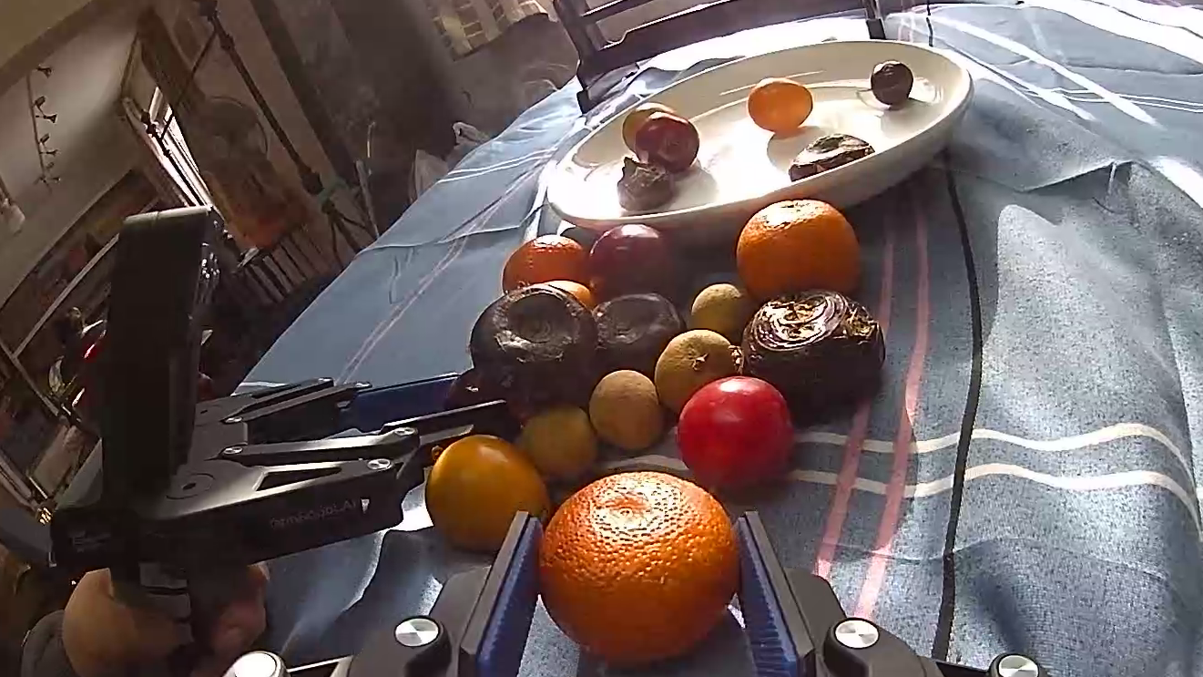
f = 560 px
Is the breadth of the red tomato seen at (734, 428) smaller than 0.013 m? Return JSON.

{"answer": false}

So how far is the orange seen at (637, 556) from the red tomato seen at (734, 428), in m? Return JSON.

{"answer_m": 0.049}

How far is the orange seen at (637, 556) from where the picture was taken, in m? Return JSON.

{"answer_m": 0.104}

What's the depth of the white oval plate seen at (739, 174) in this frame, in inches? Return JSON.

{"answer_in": 11.4}

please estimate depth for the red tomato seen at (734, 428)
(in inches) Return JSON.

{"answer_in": 5.5}

